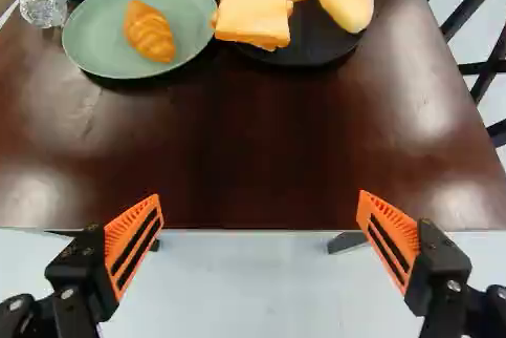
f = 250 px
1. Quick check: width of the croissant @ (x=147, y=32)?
about 9.0 centimetres
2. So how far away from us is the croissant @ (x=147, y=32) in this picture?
about 37.5 centimetres
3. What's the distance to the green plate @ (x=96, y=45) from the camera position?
about 41.1 centimetres
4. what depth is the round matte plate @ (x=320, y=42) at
about 40.9 centimetres
